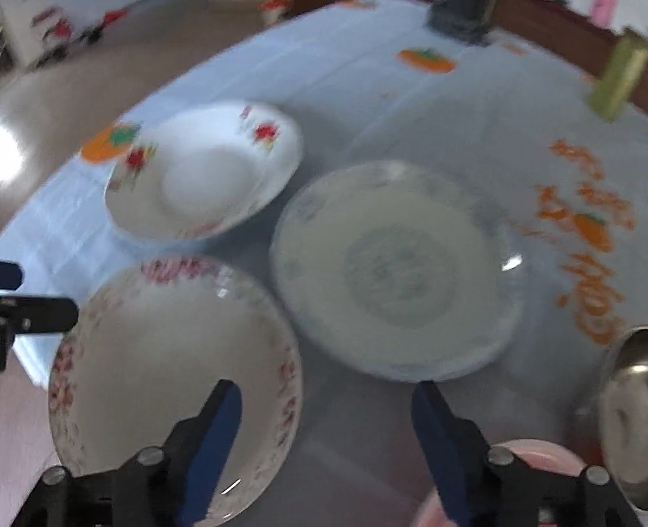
Q1. From the camera, how far is the pink-flower-rimmed plate at pixel (163, 366)?
A1. About 0.213 meters

Q2. From the camera, how far is the red-rose plate at pixel (203, 170)?
A2. About 0.313 meters

Q3. From the camera, how far is the blue-patterned plate at pixel (393, 268)?
A3. About 0.249 meters

